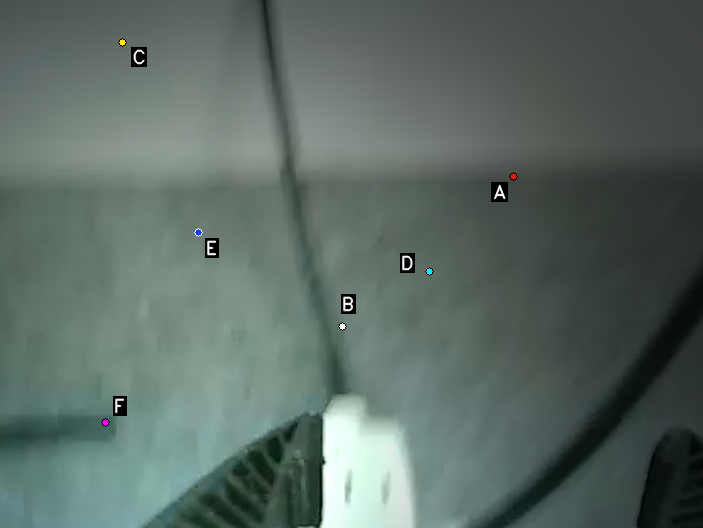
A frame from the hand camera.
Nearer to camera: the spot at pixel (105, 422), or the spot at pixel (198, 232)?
The spot at pixel (105, 422) is closer to the camera.

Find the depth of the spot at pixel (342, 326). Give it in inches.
About 9.2 in from the camera.

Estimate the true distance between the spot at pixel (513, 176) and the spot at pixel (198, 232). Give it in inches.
About 4.7 in, straight-line.

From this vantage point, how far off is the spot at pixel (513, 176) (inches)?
Estimated at 10.5 in.

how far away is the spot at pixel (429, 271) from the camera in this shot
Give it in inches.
9.6 in.

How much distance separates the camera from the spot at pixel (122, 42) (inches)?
9.3 in or so.

